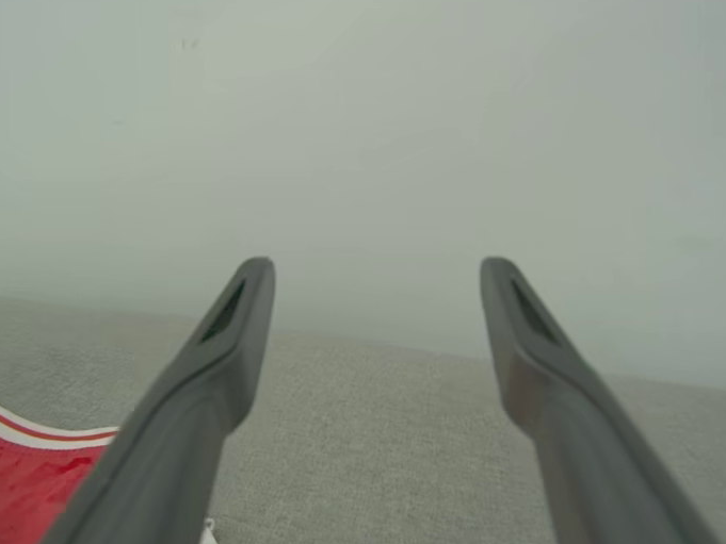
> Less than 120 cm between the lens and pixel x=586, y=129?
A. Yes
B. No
A
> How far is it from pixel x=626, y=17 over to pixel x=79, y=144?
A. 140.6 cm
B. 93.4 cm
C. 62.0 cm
C
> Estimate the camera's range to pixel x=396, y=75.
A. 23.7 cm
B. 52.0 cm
B
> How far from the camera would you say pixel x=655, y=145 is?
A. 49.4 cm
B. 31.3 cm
A
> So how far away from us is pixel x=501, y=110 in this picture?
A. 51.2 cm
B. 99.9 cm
A
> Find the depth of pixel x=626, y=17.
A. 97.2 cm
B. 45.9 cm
B
